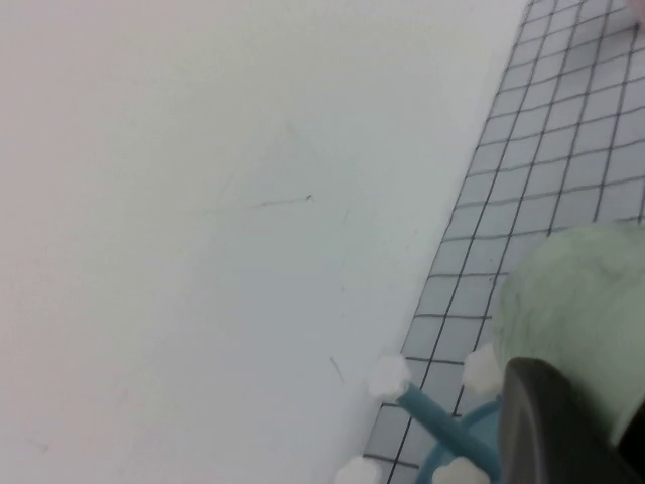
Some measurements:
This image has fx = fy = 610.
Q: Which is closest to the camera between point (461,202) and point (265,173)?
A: point (265,173)
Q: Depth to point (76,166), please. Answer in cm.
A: 42.0
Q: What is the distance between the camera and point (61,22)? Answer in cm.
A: 42.1
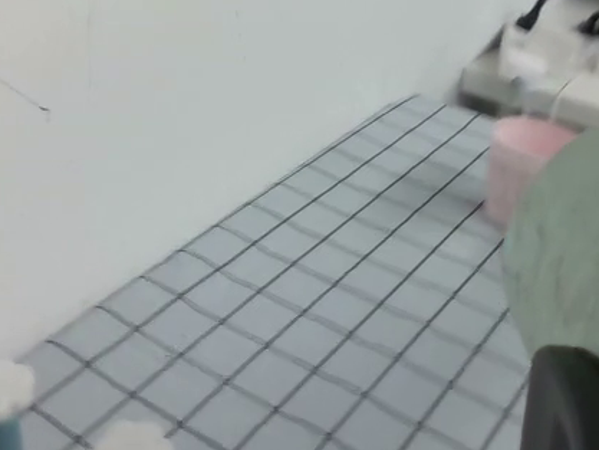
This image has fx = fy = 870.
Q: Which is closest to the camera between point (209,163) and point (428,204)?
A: point (209,163)
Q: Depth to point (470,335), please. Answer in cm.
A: 72.1
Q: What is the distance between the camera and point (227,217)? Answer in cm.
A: 84.3
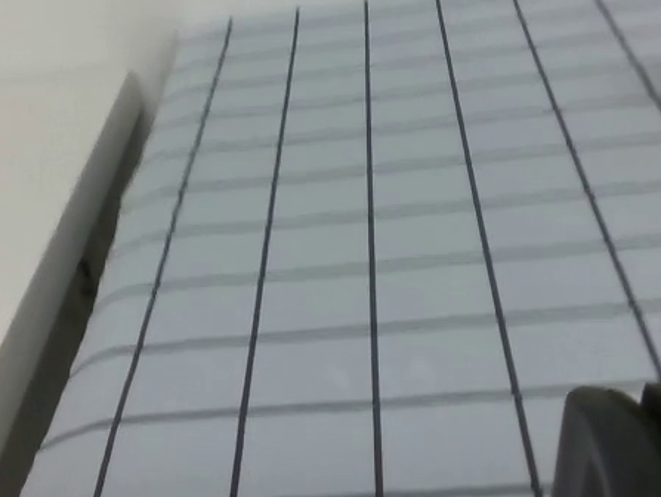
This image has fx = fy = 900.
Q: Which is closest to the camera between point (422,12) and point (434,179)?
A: point (434,179)
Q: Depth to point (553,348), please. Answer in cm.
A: 35.2
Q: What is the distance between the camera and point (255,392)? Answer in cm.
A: 35.2
